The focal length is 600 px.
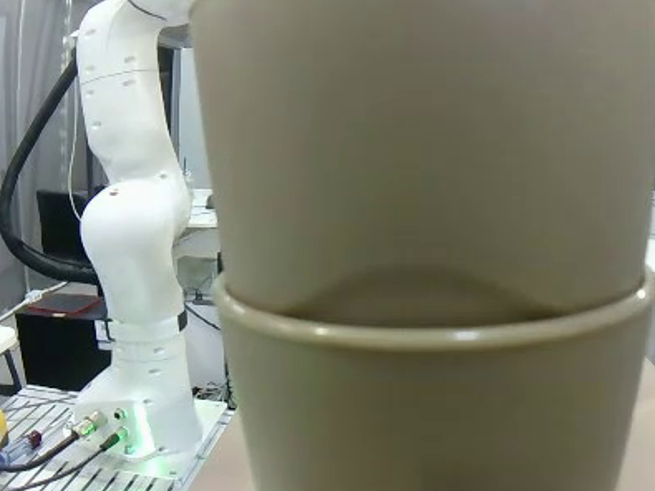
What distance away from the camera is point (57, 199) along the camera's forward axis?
270.7 centimetres

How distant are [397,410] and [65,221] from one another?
9.748 ft

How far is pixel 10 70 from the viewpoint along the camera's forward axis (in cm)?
380.9

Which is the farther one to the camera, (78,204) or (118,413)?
(78,204)

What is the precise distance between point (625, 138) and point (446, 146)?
28 mm

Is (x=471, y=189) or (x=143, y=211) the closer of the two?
(x=471, y=189)

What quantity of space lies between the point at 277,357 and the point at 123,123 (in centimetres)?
71.7

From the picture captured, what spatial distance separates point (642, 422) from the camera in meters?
0.650

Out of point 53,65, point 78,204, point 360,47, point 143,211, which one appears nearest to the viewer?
point 360,47

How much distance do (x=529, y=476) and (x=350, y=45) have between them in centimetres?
6.6

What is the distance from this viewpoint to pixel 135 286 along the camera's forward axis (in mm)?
755

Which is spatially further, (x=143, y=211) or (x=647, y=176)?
(x=143, y=211)

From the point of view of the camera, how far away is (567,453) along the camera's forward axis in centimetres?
8.1

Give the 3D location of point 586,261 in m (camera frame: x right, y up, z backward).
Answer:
(0.035, -0.002, -0.076)

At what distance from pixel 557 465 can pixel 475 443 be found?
0.016 metres

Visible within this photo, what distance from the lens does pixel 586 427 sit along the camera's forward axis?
0.081m

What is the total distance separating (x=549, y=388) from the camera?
0.077 m

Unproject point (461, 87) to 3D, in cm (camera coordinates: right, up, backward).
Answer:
(1.6, 1.9, -6.8)

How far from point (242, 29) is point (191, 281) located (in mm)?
2673

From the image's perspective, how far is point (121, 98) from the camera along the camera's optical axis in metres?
0.717

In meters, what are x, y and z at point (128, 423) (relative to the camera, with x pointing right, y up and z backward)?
(-0.292, -0.248, -0.791)

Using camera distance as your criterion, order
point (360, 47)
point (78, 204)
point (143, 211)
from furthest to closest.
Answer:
point (78, 204), point (143, 211), point (360, 47)

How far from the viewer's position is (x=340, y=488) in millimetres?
86
